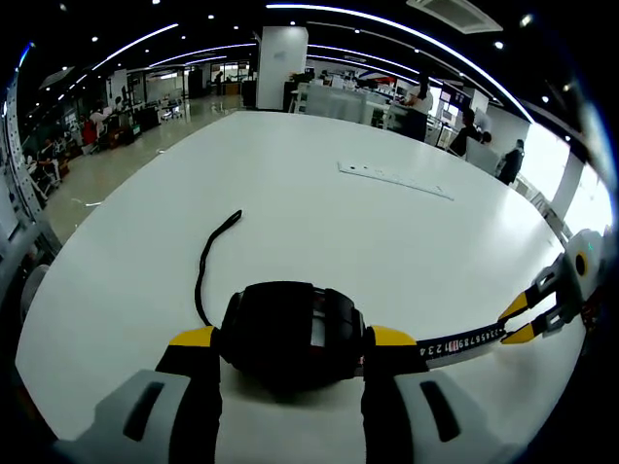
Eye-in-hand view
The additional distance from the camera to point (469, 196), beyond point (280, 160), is 6 cm.
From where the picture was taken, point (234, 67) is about 413 cm away.
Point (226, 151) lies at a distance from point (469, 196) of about 66 cm.
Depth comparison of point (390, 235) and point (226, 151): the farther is point (226, 151).
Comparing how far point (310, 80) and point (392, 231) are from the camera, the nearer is point (392, 231).
